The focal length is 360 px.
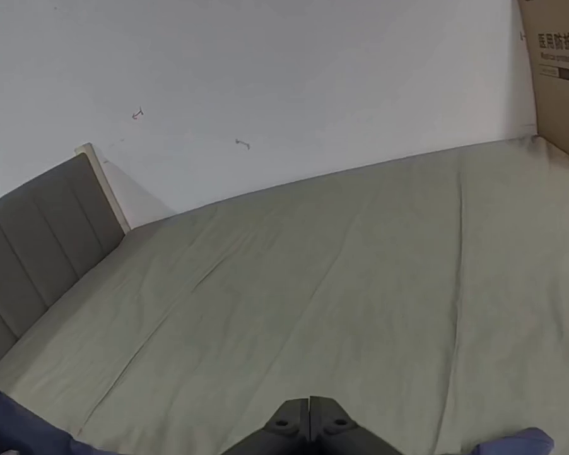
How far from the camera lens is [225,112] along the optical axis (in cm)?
111.1

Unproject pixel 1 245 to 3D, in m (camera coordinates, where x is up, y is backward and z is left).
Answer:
(-0.033, -0.816, 0.805)

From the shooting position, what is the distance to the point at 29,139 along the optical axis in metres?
1.290

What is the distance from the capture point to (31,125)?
1.257 metres

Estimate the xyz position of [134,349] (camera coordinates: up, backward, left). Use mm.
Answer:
(-208, -566, 265)

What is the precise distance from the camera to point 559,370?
271 millimetres

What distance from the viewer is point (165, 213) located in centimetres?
132.7

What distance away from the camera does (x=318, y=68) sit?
994 millimetres

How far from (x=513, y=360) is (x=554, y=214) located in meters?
0.353

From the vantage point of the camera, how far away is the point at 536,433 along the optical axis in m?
0.206

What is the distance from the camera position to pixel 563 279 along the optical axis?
0.377m

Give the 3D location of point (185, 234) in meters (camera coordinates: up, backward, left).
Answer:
(-0.018, -1.032, 0.293)

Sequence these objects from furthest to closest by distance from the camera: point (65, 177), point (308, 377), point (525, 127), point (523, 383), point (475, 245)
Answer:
point (65, 177), point (525, 127), point (475, 245), point (308, 377), point (523, 383)

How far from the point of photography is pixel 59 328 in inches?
29.77

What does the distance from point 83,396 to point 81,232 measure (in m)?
0.781

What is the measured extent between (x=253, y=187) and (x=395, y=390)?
94.8 centimetres

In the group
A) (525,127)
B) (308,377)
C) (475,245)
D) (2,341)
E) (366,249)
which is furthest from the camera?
(525,127)

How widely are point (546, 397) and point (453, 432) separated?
10.0cm

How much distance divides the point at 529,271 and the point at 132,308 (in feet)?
2.423

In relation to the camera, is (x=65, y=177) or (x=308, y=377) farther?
(x=65, y=177)

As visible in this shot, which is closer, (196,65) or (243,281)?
(243,281)

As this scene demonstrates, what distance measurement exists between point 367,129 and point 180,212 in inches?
28.86

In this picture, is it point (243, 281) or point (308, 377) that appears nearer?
point (308, 377)
